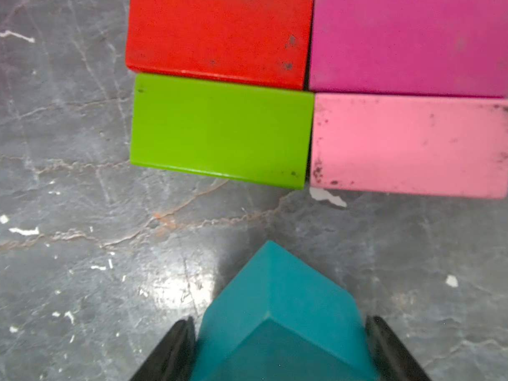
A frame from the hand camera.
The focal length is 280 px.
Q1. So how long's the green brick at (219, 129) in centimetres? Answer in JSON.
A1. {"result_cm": 6.0}

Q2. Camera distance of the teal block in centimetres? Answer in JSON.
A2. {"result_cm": 7.1}

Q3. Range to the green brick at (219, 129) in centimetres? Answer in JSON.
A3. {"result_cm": 9.2}

